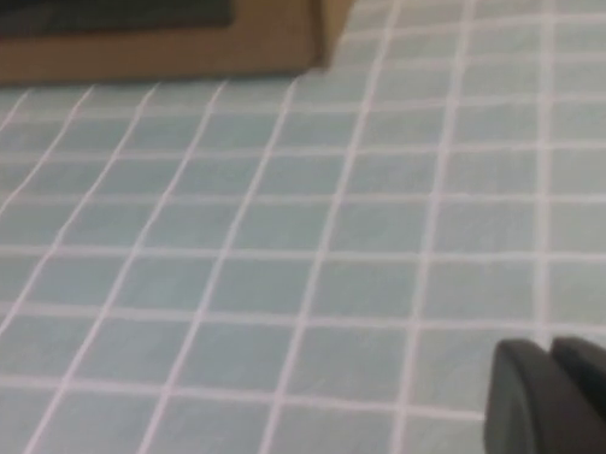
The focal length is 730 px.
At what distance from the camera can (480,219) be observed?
13.60 inches

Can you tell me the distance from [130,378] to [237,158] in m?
0.156

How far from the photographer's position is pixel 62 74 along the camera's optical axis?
503mm

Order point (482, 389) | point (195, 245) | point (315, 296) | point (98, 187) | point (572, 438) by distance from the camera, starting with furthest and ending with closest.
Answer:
point (98, 187), point (195, 245), point (315, 296), point (482, 389), point (572, 438)

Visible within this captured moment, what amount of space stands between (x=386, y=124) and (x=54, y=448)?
0.246 metres

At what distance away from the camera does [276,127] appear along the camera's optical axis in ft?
1.422

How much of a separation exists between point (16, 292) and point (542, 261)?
0.249 m

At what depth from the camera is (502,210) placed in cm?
34.8

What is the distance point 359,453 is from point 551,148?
0.644 ft

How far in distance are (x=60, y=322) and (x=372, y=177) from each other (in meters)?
0.172

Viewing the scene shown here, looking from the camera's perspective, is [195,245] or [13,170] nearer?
[195,245]

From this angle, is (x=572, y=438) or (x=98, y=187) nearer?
(x=572, y=438)

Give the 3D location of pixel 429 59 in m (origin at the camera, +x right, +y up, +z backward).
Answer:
(0.078, 0.103, -0.462)

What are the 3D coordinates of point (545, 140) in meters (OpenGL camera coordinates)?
(0.123, 0.044, -0.383)

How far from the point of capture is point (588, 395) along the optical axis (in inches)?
3.42

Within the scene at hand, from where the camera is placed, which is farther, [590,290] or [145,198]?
[145,198]

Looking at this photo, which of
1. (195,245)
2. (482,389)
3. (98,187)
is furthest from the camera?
(98,187)

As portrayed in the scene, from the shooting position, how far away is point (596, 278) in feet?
1.011

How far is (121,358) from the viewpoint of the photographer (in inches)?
12.32

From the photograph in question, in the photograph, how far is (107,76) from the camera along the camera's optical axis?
0.497m

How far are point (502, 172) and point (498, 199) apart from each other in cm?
2.1

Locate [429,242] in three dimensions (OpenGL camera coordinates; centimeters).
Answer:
(5.8, -0.7, -33.9)

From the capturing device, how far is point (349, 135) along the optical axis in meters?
0.415
